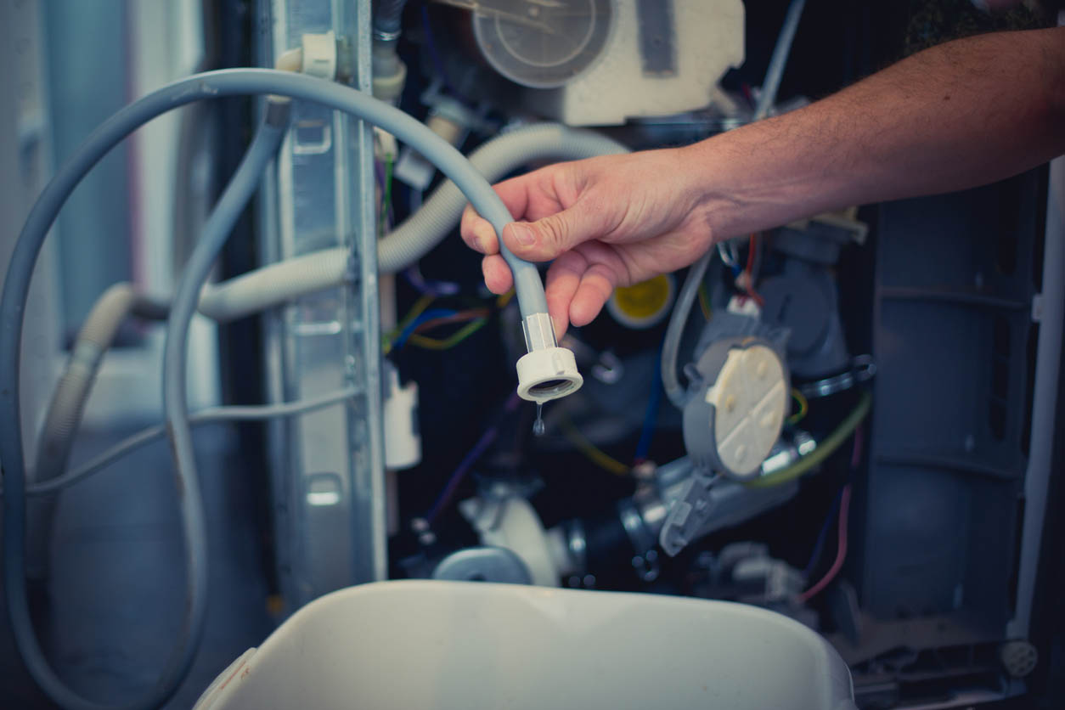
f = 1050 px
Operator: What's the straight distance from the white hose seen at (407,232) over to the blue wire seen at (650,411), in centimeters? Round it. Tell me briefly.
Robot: approx 24 centimetres
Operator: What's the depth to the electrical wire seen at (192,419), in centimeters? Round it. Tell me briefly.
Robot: Maybe 64 centimetres.
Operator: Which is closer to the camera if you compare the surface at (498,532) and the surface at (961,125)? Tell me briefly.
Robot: The surface at (961,125).
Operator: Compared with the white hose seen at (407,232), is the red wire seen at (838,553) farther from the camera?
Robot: Yes
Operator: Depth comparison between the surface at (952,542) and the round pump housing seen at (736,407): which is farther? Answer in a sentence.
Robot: I think the surface at (952,542).
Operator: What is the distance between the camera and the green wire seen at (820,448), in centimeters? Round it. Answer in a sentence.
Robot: That's 69 centimetres.
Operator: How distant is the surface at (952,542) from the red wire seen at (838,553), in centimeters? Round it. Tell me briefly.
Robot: Approximately 8 centimetres.
